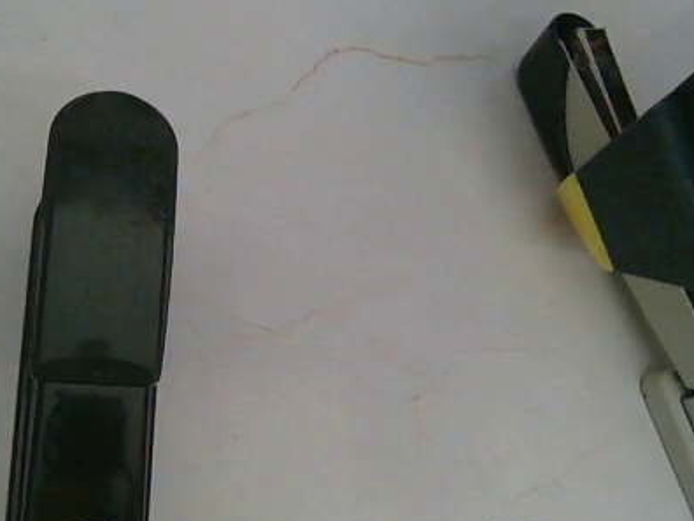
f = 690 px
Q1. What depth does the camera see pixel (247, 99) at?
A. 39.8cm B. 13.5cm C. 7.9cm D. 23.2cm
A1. D

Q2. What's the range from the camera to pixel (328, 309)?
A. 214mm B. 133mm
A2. A

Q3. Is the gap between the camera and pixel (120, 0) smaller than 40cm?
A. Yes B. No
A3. A

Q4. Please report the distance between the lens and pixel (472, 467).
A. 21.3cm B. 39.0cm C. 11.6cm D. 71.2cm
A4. A

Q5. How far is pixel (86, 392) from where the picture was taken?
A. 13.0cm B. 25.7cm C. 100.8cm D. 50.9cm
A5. A

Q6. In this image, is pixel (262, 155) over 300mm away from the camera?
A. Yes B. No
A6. B

